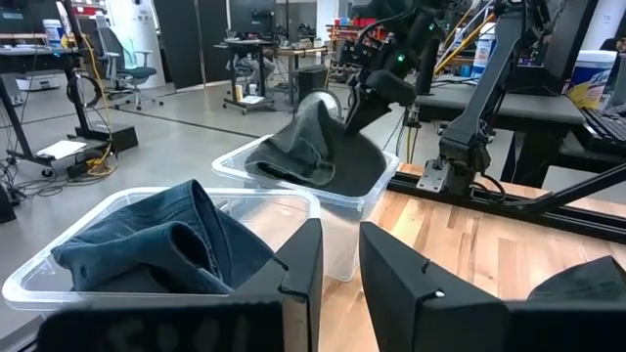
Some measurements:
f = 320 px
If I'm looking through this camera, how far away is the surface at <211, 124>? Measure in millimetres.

Approx. 4112 mm.

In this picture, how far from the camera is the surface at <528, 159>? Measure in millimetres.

Approx. 906 mm.

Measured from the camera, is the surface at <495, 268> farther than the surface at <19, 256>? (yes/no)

No.

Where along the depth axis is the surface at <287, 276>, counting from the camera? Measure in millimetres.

Approx. 66 mm.

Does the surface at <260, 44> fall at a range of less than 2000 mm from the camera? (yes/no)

No.

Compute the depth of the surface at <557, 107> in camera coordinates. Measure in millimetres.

Approx. 885 mm.

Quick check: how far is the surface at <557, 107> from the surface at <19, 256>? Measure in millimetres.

Approx. 2703 mm.

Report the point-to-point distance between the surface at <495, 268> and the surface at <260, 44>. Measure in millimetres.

Approx. 4550 mm.

